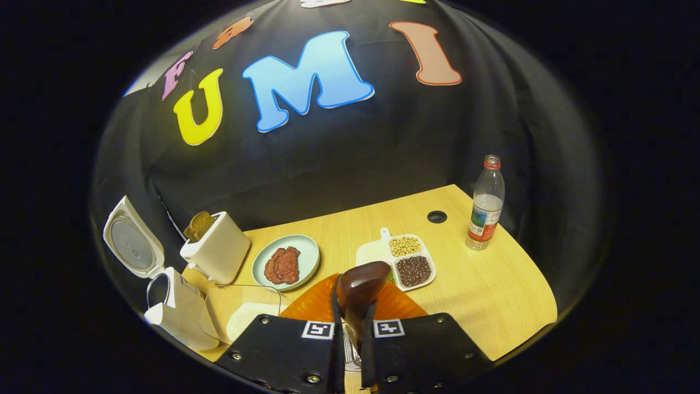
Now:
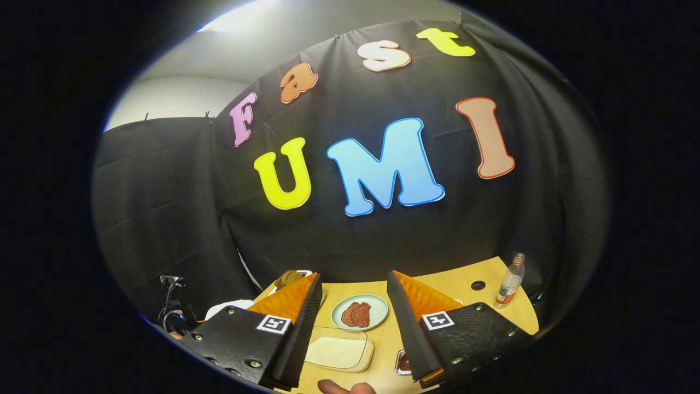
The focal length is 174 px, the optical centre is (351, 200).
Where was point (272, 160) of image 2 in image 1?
[189, 98]
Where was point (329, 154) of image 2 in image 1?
[244, 75]
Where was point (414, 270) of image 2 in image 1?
[351, 197]
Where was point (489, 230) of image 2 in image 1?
[439, 146]
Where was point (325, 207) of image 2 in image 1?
[238, 130]
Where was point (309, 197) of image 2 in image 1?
[220, 122]
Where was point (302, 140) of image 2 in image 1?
[220, 70]
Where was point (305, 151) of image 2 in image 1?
[221, 79]
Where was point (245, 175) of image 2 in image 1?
[166, 124]
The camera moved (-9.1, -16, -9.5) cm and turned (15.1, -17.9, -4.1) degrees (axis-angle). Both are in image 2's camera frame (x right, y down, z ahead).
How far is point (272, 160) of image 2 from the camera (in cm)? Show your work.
In image 1: (189, 98)
Lens distortion: too large to triangulate
Estimated depth ~ 67.6 cm
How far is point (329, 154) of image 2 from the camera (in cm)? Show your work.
In image 1: (244, 75)
Lens distortion: too large to triangulate
Estimated depth ~ 58.6 cm
